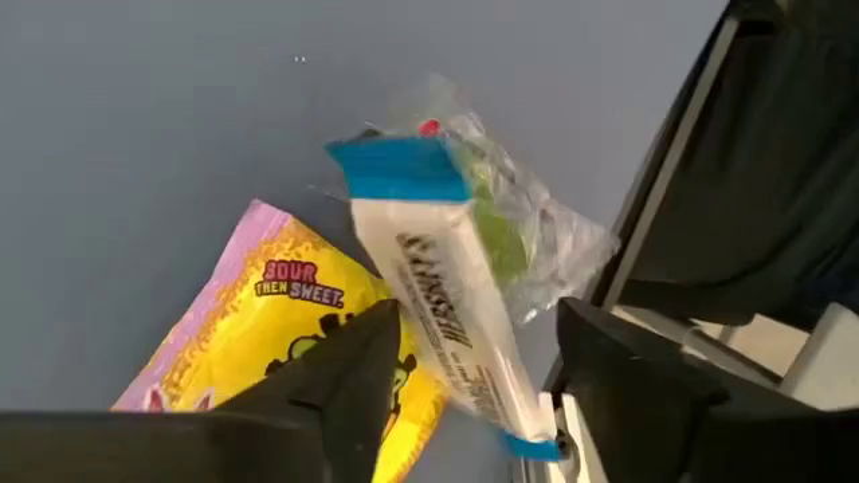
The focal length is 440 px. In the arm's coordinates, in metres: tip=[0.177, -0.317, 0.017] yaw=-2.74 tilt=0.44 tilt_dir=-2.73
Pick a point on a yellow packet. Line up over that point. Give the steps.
Yellow packet: at (255, 334)
Spot straight below the gripper: (473, 321)
Error right in the picture ≈ -0.050 m
Error up in the picture ≈ 0.007 m (measured in the arm's xy plane; from this camera angle, the point appears below the landing spot)
Picture right, in the arm's axes = (cos(yaw), sin(yaw)) = (cos(-2.74), sin(-2.74)) = (-0.920, -0.391)
Picture up, in the arm's axes = (-sin(yaw), cos(yaw)) = (0.391, -0.920)
Move = error right × picture right + error up × picture up = -0.050 × (-0.920, -0.391) + 0.007 × (0.391, -0.920) = (0.049, 0.013) m
New position = tip + move = (0.177, -0.317) + (0.049, 0.013) = (0.226, -0.304) m
Distance to move = √(0.049² + 0.013²) = 0.051 m
Lined up before the move (within 0.02 m)? 0.051 ≥ 0.02, so no
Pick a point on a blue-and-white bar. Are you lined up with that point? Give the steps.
Blue-and-white bar: at (450, 290)
Spot straight below the gripper: (473, 321)
Error right in the picture ≈ -0.014 m
Error up in the picture ≈ 0.017 m
Picture right, in the arm's axes = (cos(yaw), sin(yaw)) = (cos(-2.74), sin(-2.74)) = (-0.920, -0.391)
Picture up, in the arm's axes = (-sin(yaw), cos(yaw)) = (0.391, -0.920)
Move = error right × picture right + error up × picture up = -0.014 × (-0.920, -0.391) + 0.017 × (0.391, -0.920) = (0.020, -0.010) m
New position = tip + move = (0.177, -0.317) + (0.020, -0.010) = (0.197, -0.327) m
Distance to move = √(0.020² + (-0.010)²) = 0.022 m
Lined up (within 0.02 m)? 0.022 ≥ 0.02, so no
